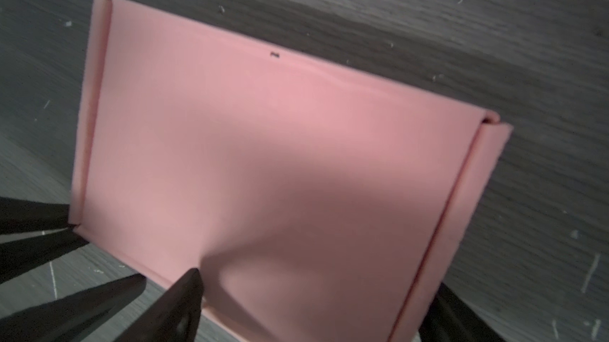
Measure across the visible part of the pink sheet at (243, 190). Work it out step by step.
True span ≈ 15.4 cm
Opposite edges: (77, 140), (453, 255)
Span in the image = √((453 − 77)² + (255 − 140)²) = 393 px
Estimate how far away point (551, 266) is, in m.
0.101
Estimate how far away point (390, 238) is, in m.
0.073
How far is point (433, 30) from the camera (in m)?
0.108
